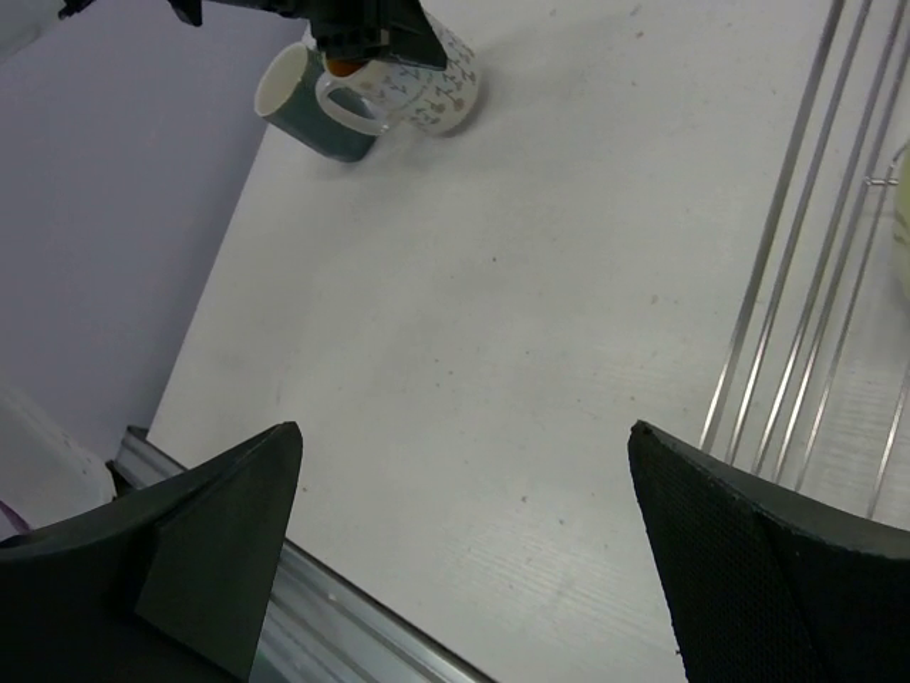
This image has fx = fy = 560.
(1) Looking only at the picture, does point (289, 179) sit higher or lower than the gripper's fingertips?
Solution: Higher.
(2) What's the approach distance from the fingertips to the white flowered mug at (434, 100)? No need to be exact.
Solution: 40 cm.
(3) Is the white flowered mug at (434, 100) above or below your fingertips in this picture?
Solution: Above.
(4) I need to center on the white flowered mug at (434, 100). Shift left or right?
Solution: Left.
